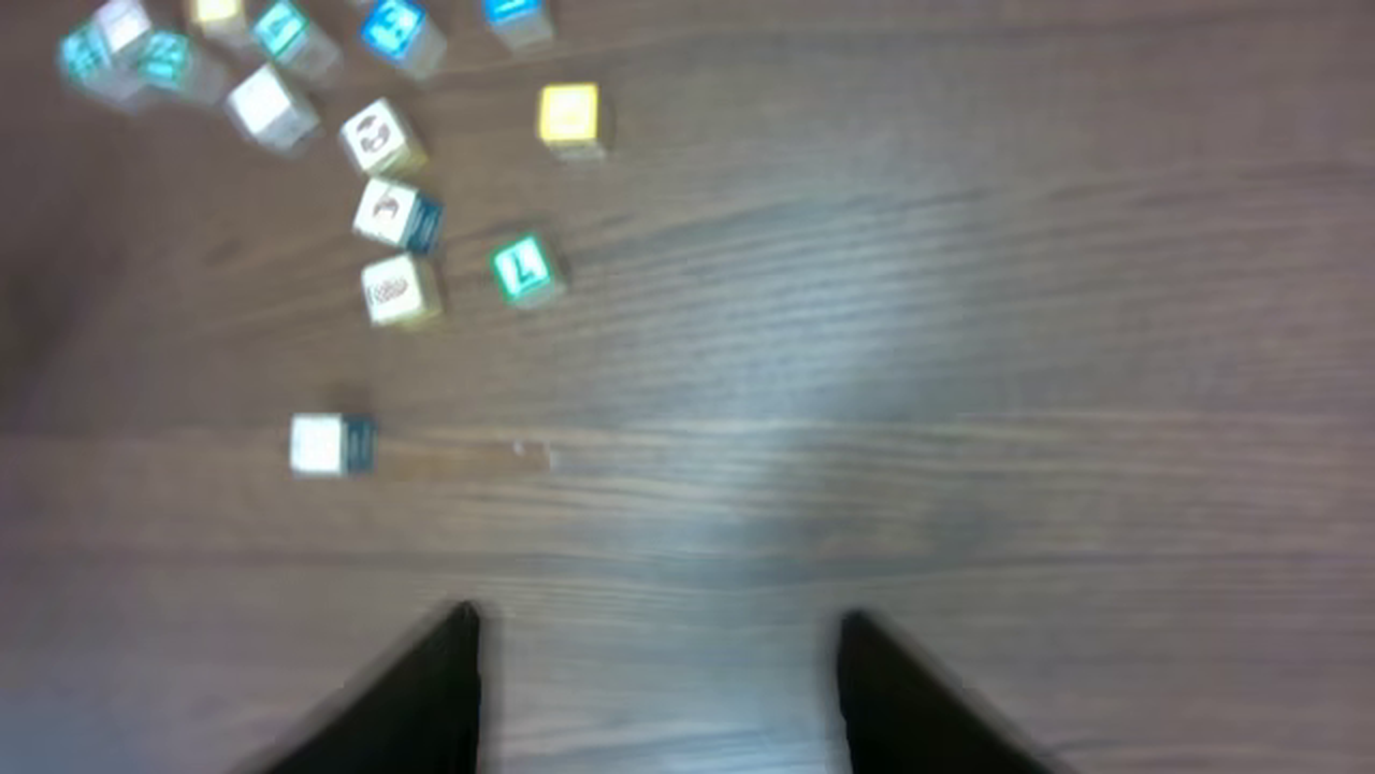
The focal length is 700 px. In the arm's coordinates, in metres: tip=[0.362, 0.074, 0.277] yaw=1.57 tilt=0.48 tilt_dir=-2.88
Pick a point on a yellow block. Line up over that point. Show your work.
Yellow block: at (570, 112)
Where the gripper would land: (756, 467)
Offset right in the picture: about -0.099 m
Offset up in the picture: about 0.191 m
Picture right, in the arm's axes = (cos(yaw), sin(yaw)) = (cos(1.57), sin(1.57)) = (0.001, 1.000)
Picture up, in the arm's axes = (-sin(yaw), cos(yaw)) = (-1.000, 0.001)
Move = offset right * picture right + offset up * picture up = -0.099 * (0.001, 1.000) + 0.191 * (-1.000, 0.001) = (-0.191, -0.099) m
New position = tip + move = (0.362, 0.074) + (-0.191, -0.099) = (0.171, -0.025) m
Length of the move = sqrt((-0.191)^2 + (-0.099)^2) = 0.215 m
Lined up before moving (within 0.02 m)? 0.215 >= 0.02, so no
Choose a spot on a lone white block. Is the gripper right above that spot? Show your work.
Lone white block: at (325, 443)
Where the gripper would land: (756, 467)
Offset right in the picture: about -0.241 m
Offset up in the picture: about 0.011 m
Picture right, in the arm's axes = (cos(yaw), sin(yaw)) = (cos(1.57), sin(1.57)) = (0.001, 1.000)
Picture up, in the arm's axes = (-sin(yaw), cos(yaw)) = (-1.000, 0.001)
Move = offset right * picture right + offset up * picture up = -0.241 * (0.001, 1.000) + 0.011 * (-1.000, 0.001) = (-0.011, -0.241) m
New position = tip + move = (0.362, 0.074) + (-0.011, -0.241) = (0.351, -0.167) m
Length of the move = sqrt((-0.011)^2 + (-0.241)^2) = 0.241 m
Lined up (within 0.02 m)? 0.241 >= 0.02, so no
